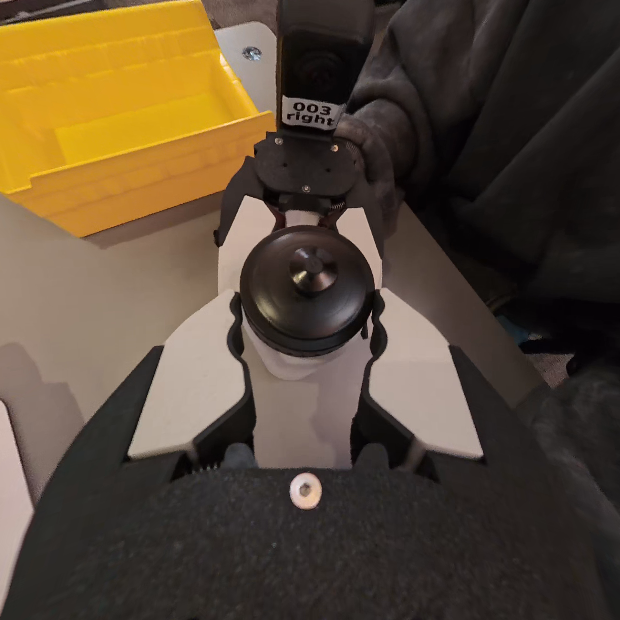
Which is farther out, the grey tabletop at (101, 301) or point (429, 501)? grey tabletop at (101, 301)
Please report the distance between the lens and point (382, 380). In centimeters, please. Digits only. 7.6
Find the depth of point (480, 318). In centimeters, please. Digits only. 36.2
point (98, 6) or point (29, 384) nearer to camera point (29, 384)
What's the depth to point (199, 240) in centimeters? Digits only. 34.9
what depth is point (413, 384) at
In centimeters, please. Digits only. 7.5
